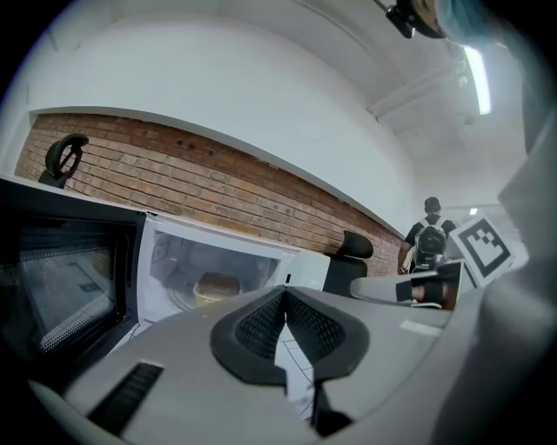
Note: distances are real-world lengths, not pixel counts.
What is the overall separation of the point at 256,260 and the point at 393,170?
76.21 inches

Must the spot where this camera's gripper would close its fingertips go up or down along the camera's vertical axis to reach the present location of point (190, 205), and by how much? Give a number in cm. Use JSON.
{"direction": "up", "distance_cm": 13.8}

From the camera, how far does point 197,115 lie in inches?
18.58

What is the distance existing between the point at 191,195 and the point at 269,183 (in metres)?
0.44

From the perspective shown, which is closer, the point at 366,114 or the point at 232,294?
the point at 232,294

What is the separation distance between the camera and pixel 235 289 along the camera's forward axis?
1.030 ft

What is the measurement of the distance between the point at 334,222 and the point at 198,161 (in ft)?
3.28

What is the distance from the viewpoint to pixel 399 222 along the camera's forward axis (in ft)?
4.36

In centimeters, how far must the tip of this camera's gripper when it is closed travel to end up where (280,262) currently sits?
19.5

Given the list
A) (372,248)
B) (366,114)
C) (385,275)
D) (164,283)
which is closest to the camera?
(164,283)

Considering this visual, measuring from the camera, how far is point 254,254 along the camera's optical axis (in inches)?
10.80

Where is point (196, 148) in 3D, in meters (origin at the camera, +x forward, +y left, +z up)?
(0.599, 0.464, 0.410)

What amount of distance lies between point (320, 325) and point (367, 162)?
1382mm

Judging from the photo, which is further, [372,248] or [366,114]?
[366,114]

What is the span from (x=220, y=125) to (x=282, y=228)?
65.4cm

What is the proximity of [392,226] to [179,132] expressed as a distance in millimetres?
2016

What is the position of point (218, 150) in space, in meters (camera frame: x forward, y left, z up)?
(0.650, 0.351, 0.404)

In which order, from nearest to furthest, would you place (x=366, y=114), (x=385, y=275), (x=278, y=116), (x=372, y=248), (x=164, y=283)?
1. (x=164, y=283)
2. (x=278, y=116)
3. (x=372, y=248)
4. (x=366, y=114)
5. (x=385, y=275)

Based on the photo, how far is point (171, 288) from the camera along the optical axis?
11.00 inches

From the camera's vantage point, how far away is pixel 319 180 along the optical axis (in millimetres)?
779

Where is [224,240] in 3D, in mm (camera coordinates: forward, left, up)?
(248, 111, -37)

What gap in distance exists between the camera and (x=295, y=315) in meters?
0.09

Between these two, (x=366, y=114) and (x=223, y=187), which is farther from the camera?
(x=366, y=114)

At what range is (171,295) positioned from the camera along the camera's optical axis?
0.25 m

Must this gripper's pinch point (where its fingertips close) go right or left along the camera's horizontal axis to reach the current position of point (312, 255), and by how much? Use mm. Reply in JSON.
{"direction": "right", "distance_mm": 67}

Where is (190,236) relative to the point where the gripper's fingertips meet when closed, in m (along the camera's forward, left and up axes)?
(0.112, 0.180, 0.025)

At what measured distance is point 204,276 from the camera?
1.081 feet
